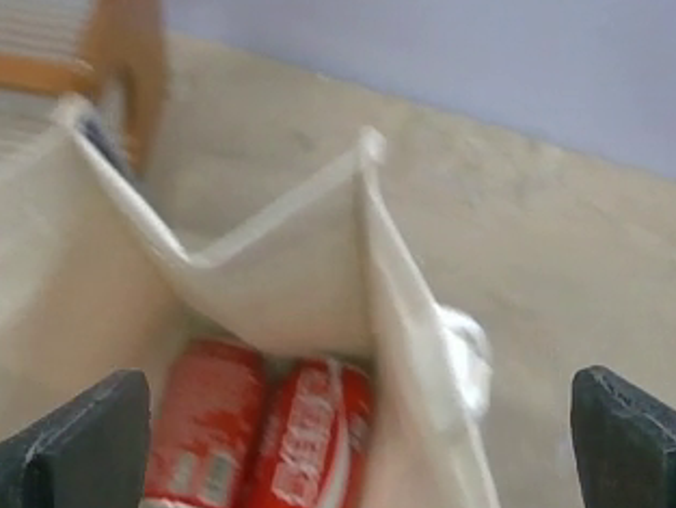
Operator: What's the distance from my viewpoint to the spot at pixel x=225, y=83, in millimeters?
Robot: 705mm.
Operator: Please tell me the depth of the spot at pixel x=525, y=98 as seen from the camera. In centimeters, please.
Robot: About 67.5cm.
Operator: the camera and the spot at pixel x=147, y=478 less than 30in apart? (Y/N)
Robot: Y.
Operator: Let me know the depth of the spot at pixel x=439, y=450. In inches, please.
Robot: Looks like 11.4in.
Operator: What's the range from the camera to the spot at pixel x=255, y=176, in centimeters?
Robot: That's 66.3cm.
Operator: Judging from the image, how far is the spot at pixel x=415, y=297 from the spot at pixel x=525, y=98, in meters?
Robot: My estimate is 0.427m.
